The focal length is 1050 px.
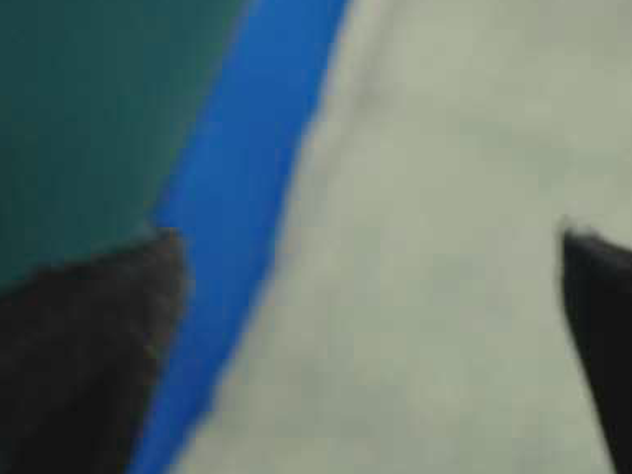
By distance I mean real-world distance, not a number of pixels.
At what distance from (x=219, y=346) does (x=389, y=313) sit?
0.058 m

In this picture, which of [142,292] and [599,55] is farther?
[599,55]

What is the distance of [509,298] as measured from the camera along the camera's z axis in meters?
0.323

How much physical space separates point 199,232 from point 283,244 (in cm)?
2.9

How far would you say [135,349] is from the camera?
147 millimetres

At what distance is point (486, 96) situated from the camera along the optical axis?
0.341 m

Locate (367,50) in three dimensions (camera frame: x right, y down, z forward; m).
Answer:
(0.018, -0.064, 0.360)

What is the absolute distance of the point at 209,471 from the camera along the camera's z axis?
342mm

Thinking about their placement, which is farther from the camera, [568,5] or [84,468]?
[568,5]

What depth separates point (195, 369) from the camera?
0.350 meters

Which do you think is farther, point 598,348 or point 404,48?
point 404,48

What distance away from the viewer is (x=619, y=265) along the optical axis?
0.136 metres

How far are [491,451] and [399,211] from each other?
8.2 centimetres

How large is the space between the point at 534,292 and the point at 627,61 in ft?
0.262

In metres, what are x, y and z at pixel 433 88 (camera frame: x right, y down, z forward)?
(0.039, -0.050, 0.348)

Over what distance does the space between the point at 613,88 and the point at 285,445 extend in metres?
0.154

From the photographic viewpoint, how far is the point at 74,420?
139 mm

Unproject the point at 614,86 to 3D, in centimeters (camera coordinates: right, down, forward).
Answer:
(9.5, -4.8, 32.8)

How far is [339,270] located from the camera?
0.344 metres

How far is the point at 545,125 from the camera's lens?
1.090ft

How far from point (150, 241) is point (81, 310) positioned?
3.0 cm
